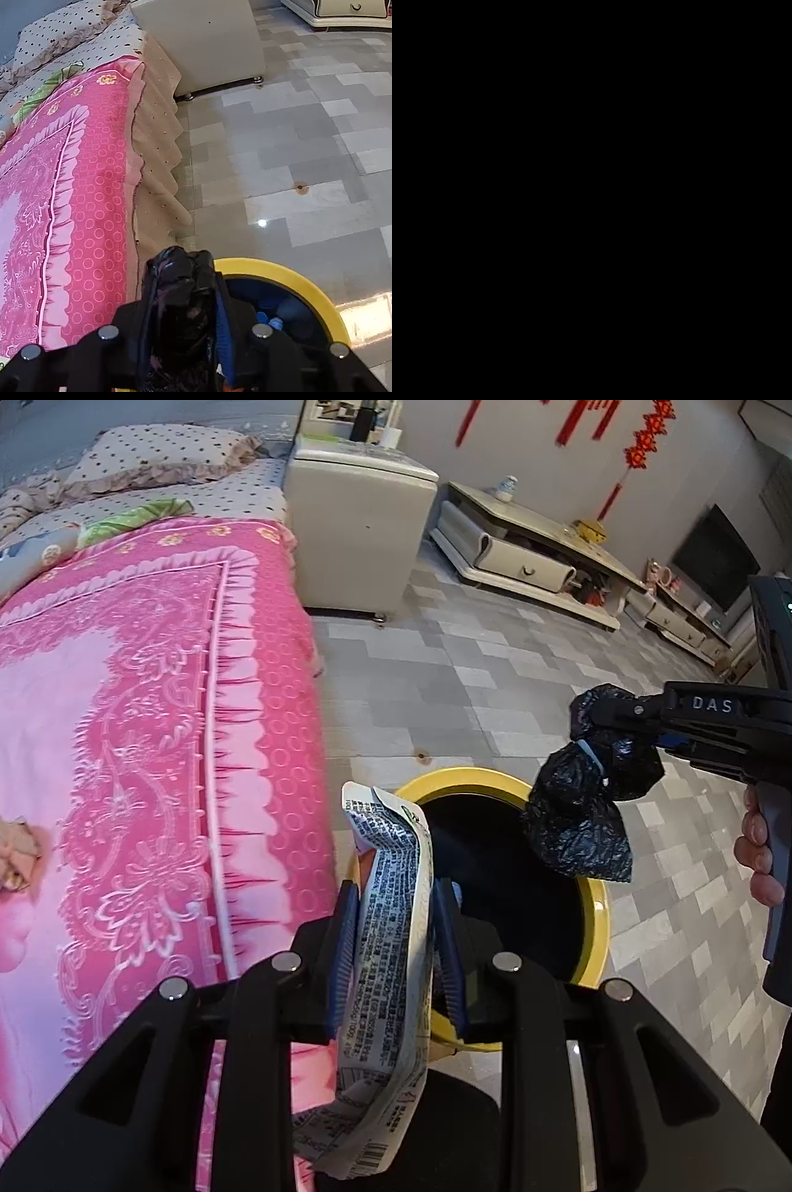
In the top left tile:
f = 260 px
(1) What distance separates the bin near <309, 286> from the camera?
A) 112 millimetres B) 245 millimetres C) 51 millimetres
Solution: B
(2) What distance separates the crumpled black plastic bag near <183, 312> from the camera?
A) 95 millimetres B) 43 millimetres C) 141 millimetres D) 64 millimetres
Solution: A
(3) What distance separates pixel <197, 6> from the camera?
A) 823 millimetres B) 1157 millimetres
Solution: A
(4) What distance separates pixel <382, 211> from the camera?
A) 677 millimetres B) 429 millimetres
Solution: A
(5) What distance separates pixel <233, 232> from the camera?
A) 2245 millimetres B) 1347 millimetres C) 485 millimetres D) 808 millimetres
Solution: D
(6) What distance separates pixel <258, 134> from the camera?
A) 227 millimetres B) 606 millimetres C) 990 millimetres D) 371 millimetres
Solution: C
